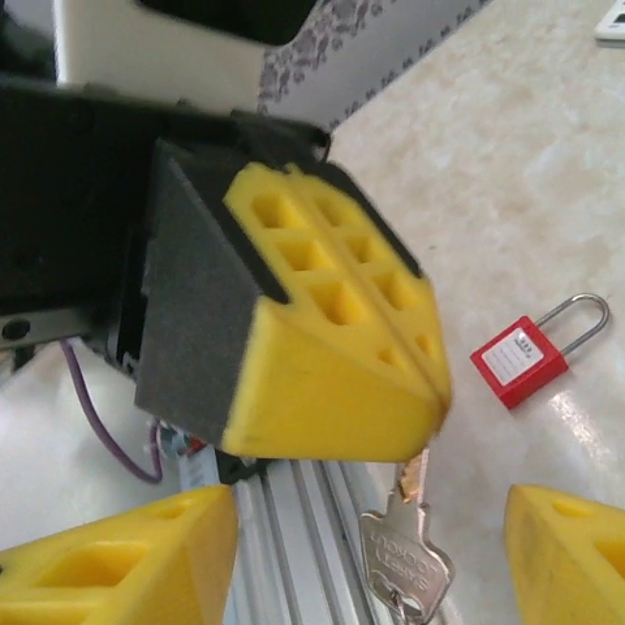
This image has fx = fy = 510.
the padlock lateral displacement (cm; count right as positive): +9
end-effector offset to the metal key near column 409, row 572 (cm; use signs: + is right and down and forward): [+1, +2, +0]
